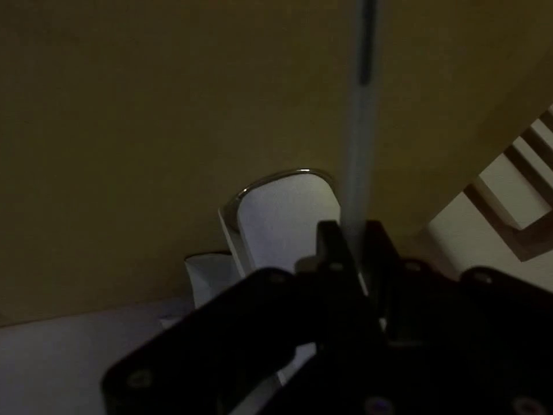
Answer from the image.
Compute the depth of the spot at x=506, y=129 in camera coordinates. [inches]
Around 20.7 in.

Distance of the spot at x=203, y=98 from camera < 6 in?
No.

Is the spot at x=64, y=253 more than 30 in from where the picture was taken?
No.

